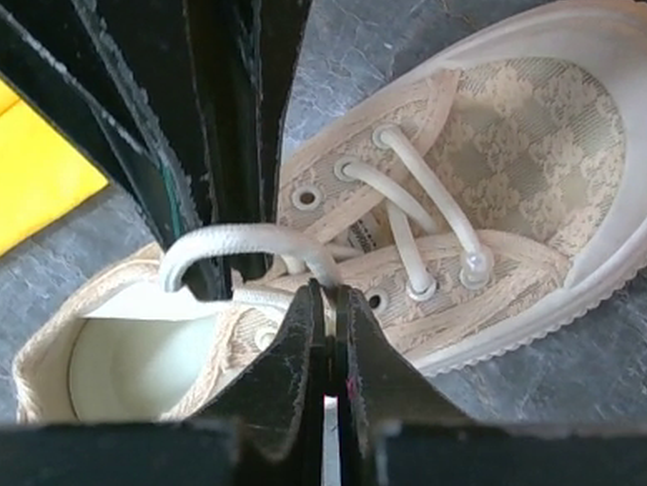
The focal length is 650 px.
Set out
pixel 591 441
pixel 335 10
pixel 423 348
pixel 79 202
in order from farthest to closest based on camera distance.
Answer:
pixel 79 202 → pixel 335 10 → pixel 423 348 → pixel 591 441

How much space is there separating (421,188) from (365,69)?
0.082 m

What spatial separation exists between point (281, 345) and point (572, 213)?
0.370 feet

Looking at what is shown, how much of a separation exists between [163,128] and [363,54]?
163 millimetres

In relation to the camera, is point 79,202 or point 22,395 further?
point 79,202

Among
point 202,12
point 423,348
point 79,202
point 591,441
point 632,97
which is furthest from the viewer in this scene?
point 79,202

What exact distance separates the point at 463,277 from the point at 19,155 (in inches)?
7.98

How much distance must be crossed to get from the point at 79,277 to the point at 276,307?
14.9 centimetres

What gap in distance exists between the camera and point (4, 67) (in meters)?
0.130

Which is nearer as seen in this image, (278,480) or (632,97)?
(278,480)

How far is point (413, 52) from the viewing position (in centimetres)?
24.9

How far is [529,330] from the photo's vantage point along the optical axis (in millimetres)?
204

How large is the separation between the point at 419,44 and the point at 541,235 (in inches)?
3.84

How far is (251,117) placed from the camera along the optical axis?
0.402ft

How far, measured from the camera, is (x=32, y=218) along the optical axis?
0.948 feet

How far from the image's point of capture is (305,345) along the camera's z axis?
0.109 metres

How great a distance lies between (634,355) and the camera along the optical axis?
0.736ft

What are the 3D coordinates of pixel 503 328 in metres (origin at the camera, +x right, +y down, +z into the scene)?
(0.055, 0.026, 0.199)

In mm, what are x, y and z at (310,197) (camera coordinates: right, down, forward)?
(-4, -14, 198)

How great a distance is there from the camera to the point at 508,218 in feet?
0.669

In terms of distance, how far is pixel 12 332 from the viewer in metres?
0.308

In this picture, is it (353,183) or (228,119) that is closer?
(228,119)

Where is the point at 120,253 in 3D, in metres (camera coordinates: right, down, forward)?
(-0.089, 0.005, 0.289)
